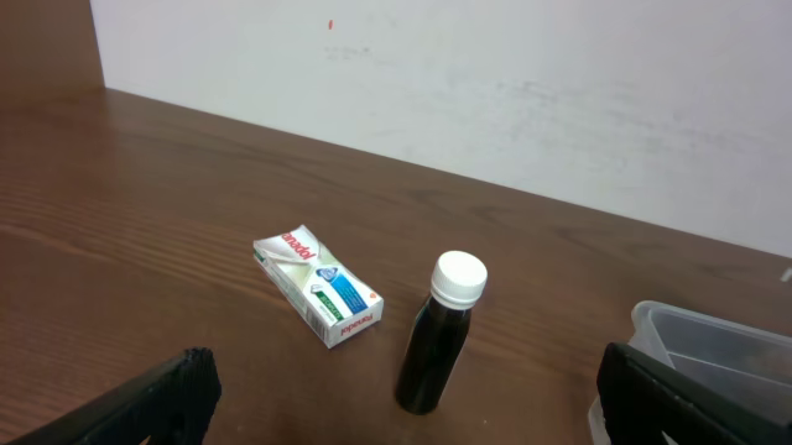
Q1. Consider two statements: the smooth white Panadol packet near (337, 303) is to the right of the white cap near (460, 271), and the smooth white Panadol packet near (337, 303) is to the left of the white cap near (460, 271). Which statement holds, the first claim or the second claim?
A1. the second claim

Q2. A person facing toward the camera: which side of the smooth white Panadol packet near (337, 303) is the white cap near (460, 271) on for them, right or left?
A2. left

